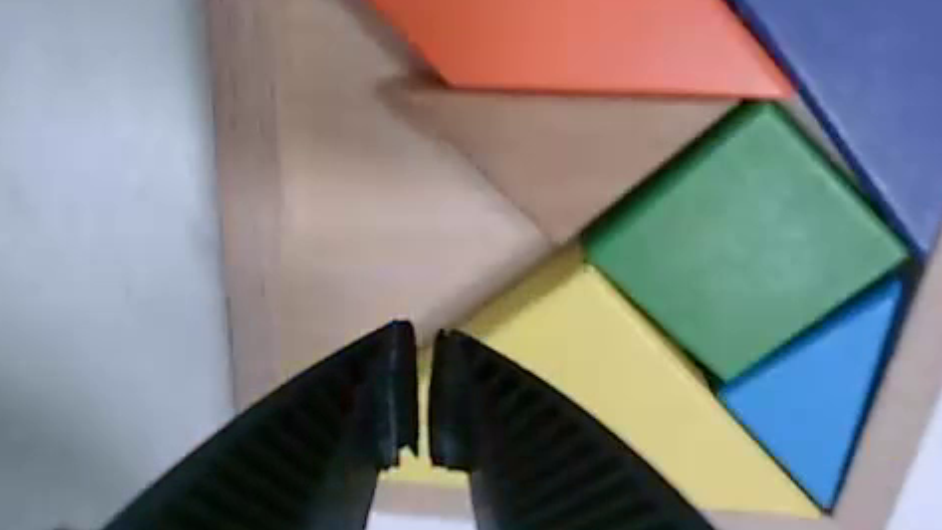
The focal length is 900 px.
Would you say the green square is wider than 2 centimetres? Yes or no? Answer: Yes
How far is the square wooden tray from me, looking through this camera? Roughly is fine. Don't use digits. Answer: Eighteen centimetres
